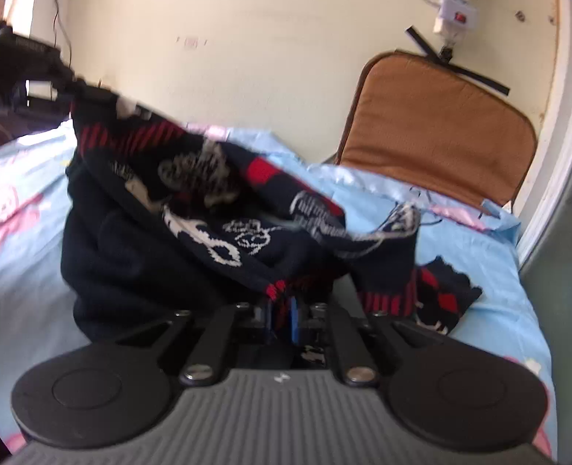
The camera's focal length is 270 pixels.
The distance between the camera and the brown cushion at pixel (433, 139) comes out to 402 mm.
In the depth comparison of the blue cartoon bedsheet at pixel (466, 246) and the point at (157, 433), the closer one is the point at (157, 433).
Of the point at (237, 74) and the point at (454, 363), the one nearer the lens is the point at (454, 363).
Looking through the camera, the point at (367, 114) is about 422 mm away.
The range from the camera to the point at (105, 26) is 453 mm.
